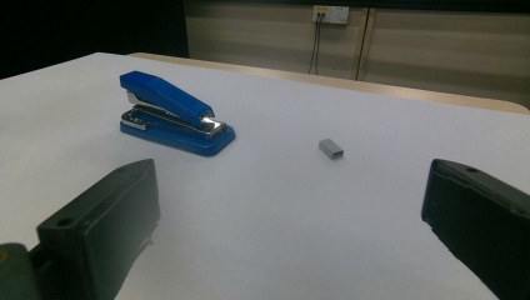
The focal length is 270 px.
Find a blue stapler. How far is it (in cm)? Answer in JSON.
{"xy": [168, 119], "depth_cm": 28.5}
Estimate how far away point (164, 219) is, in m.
0.201
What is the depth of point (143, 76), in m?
0.291
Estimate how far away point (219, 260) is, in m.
0.172
